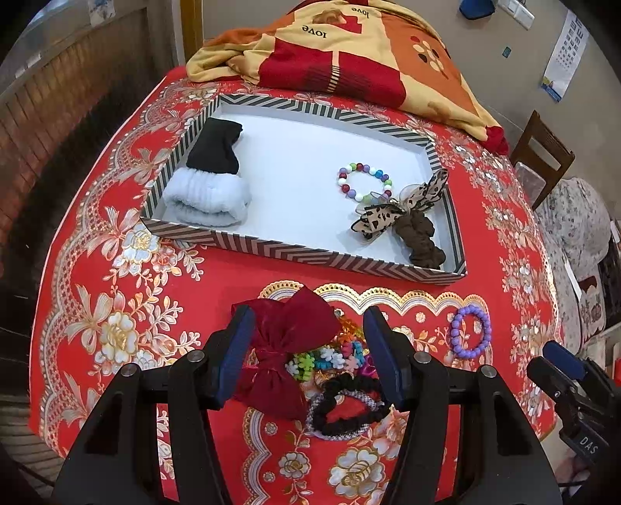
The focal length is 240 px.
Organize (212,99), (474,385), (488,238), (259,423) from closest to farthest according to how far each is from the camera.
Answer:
(474,385)
(259,423)
(488,238)
(212,99)

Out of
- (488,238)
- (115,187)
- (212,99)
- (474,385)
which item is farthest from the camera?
(212,99)

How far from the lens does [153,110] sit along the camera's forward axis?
302mm

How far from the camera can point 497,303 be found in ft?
0.798

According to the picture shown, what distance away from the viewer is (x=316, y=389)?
18.1cm

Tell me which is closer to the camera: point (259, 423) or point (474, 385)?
point (474, 385)

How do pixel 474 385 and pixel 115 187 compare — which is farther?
pixel 115 187

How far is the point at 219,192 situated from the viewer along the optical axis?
206 millimetres

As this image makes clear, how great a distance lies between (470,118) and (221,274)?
1.933 ft

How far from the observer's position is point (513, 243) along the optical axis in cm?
29.9

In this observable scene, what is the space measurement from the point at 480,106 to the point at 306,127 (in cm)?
51.2

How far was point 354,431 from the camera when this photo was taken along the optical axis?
161 millimetres

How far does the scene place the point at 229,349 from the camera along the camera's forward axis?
0.273ft

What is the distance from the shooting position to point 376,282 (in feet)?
0.752

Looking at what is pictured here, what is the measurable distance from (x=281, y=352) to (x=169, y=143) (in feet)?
1.002

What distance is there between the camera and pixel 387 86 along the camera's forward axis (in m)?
0.346

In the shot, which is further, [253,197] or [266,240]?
[253,197]

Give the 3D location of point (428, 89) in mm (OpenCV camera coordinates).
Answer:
(253, -345, 365)

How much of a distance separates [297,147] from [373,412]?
0.308 metres

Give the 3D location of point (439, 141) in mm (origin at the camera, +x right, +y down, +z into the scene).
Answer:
(253, -216, 372)

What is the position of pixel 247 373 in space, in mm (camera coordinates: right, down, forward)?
(-45, 90, 162)

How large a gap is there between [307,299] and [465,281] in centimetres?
20.5

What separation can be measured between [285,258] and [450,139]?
43.2 cm
